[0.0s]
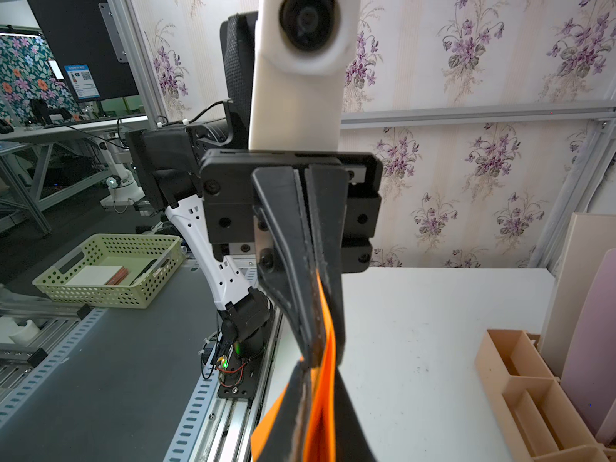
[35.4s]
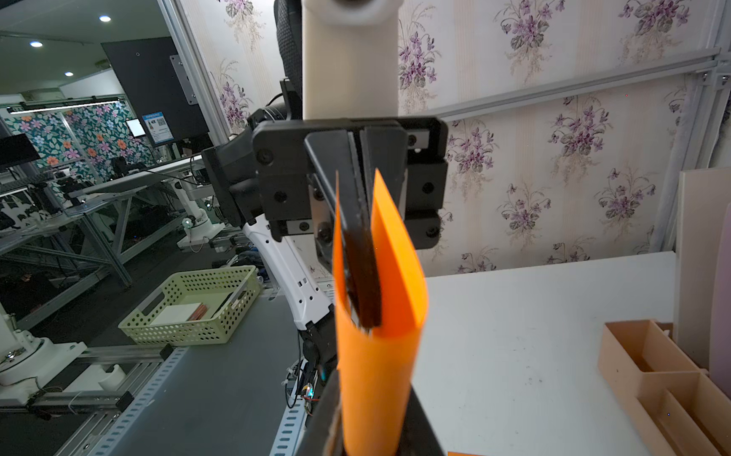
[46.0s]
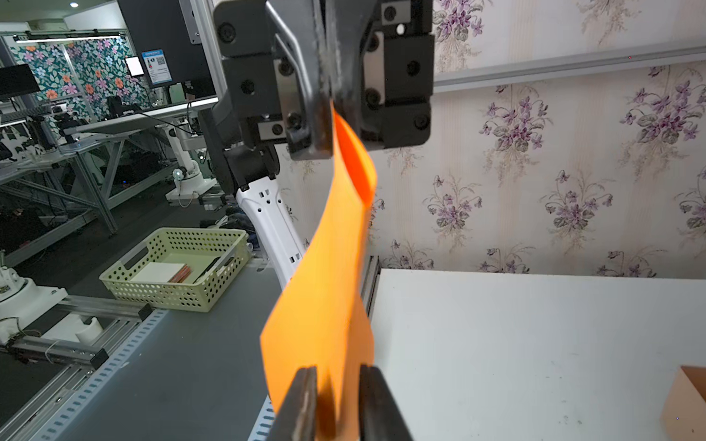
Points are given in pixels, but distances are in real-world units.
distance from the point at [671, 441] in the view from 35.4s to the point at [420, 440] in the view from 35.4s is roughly 0.52 m
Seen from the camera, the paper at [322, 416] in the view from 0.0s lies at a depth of 0.07 m.
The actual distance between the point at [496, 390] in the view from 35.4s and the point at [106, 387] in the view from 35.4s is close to 0.84 m.
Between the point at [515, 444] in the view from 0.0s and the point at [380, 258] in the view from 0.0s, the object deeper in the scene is the point at [380, 258] in the view from 0.0s.
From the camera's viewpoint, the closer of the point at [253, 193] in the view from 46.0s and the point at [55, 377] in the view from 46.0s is the point at [253, 193] in the view from 46.0s.
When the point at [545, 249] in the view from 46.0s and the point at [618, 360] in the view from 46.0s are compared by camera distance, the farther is the point at [545, 249] in the view from 46.0s.
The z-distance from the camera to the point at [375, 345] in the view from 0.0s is 0.56 m.
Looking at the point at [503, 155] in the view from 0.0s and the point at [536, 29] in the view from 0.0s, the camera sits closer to the point at [536, 29] in the view from 0.0s.
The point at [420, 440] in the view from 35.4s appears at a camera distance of 0.07 m.
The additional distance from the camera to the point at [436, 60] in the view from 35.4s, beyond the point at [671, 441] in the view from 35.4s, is 0.24 m.
